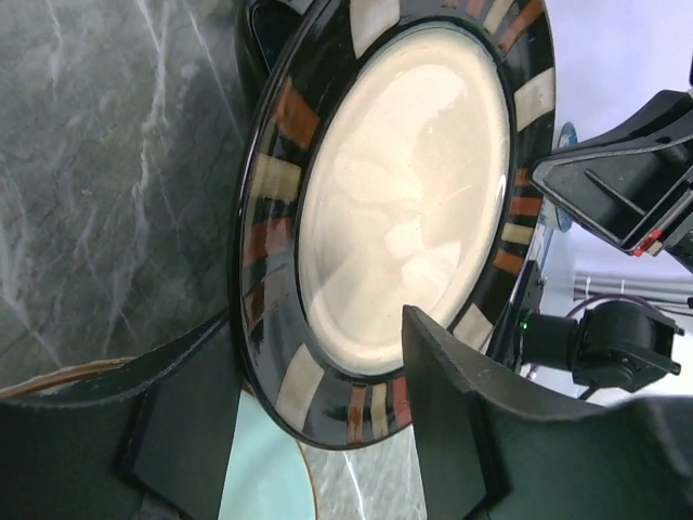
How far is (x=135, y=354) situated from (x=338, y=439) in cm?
8.9

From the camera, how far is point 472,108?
0.687ft

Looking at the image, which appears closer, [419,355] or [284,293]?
[419,355]

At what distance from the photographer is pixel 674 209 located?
25.5 centimetres

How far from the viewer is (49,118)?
0.137 metres

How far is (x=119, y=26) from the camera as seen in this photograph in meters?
0.151

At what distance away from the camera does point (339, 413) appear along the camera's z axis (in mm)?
177

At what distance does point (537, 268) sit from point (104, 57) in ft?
1.770

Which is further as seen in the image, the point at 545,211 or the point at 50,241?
the point at 545,211

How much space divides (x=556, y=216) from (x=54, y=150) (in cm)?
45.1

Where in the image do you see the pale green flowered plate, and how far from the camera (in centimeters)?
(260, 466), 18.5 centimeters

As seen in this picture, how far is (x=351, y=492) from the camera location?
284 millimetres

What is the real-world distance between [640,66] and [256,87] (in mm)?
508

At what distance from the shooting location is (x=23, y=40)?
130mm

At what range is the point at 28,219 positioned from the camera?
0.441ft

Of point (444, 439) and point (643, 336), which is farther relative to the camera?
point (643, 336)

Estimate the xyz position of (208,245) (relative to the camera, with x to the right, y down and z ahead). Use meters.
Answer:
(-0.060, -0.008, 0.186)

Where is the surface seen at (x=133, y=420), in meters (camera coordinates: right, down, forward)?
(-0.033, 0.025, 0.066)

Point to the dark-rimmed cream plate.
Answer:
(401,206)
